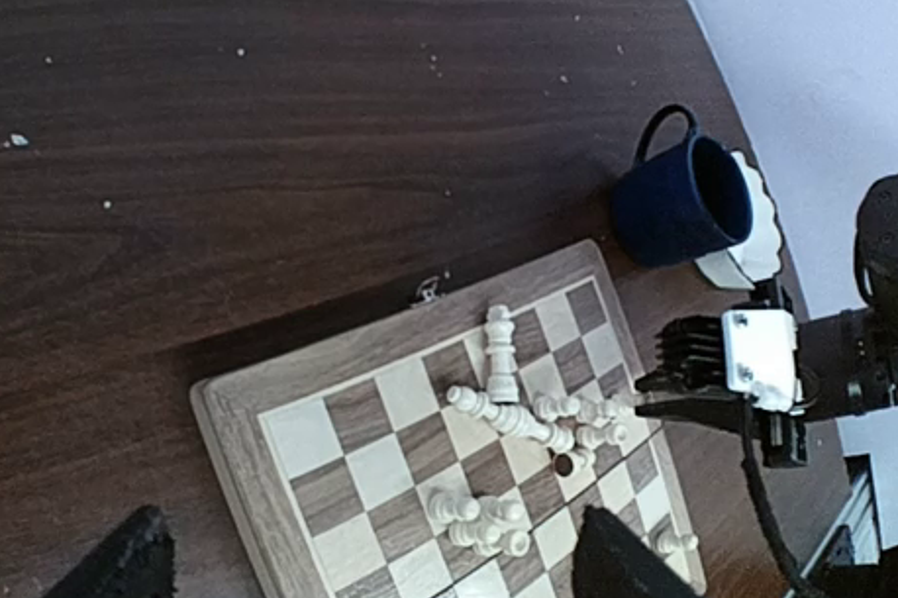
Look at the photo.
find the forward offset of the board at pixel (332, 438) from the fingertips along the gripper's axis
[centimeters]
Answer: Still 16.2 centimeters.
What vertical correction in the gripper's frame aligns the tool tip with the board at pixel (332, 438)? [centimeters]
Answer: The up/down move of the end effector in its own frame that lines it up with the board at pixel (332, 438) is 13.5 centimeters down.
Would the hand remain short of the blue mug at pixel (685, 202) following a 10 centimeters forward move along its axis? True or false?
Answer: true
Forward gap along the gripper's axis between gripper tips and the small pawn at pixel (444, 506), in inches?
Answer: 6.2 inches more.
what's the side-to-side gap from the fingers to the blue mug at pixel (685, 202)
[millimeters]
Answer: 220 millimeters to the right or so.
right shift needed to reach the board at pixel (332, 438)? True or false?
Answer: false
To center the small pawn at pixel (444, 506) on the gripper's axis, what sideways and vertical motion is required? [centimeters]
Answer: The gripper should go 3.6 centimeters to the right and 18.1 centimeters down.
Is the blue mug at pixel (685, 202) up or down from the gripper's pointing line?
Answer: For pointing at the blue mug at pixel (685, 202), the required vertical shift in the tool frame is down.
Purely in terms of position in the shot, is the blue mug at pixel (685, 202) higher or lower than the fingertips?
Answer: In the shot, the blue mug at pixel (685, 202) appears higher than the fingertips.
